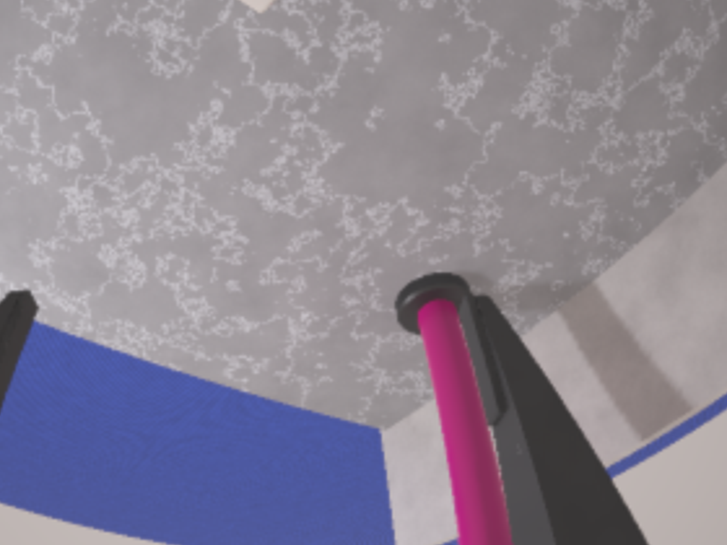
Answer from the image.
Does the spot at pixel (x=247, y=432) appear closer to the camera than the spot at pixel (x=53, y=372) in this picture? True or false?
false
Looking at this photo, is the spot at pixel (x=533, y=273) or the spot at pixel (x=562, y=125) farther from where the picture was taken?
the spot at pixel (x=533, y=273)
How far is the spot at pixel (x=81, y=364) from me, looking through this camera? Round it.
193 centimetres
